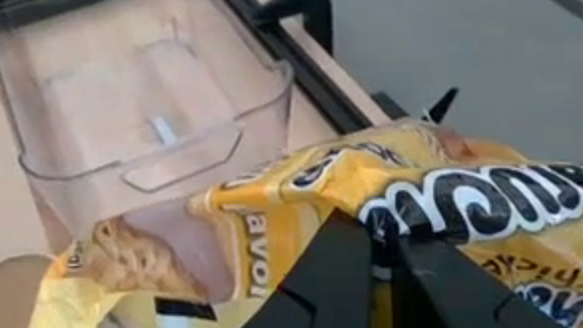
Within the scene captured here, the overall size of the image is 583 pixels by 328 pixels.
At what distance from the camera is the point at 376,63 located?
194.6 centimetres

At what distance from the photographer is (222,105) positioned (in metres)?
0.547

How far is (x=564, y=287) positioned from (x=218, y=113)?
1.471 ft

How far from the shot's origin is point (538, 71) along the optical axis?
74.64 inches

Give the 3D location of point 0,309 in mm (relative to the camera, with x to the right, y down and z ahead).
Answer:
(-131, 65, 301)

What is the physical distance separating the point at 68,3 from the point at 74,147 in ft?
0.682

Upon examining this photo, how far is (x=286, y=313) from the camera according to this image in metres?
0.070

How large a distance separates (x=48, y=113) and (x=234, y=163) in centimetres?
22.1

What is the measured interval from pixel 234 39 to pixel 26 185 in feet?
0.741

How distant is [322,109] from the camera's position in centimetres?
53.0

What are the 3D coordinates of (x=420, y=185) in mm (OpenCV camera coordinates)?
(21, 3, 104)

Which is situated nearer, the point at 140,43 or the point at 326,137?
the point at 326,137

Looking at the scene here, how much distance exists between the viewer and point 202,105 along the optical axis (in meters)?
0.548

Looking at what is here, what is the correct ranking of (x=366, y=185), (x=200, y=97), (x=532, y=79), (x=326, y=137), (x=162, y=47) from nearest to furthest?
(x=366, y=185) → (x=326, y=137) → (x=200, y=97) → (x=162, y=47) → (x=532, y=79)

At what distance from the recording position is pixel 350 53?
1981mm

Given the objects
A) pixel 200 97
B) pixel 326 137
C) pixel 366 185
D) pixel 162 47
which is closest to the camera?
pixel 366 185

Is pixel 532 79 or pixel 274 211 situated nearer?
pixel 274 211

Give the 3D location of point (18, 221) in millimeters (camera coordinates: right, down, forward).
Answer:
(-195, 40, 475)

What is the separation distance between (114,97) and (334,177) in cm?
48.5

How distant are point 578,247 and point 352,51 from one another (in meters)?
1.920

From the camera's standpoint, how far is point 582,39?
1994 millimetres

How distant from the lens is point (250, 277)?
11.2cm

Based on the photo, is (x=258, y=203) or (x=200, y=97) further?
(x=200, y=97)
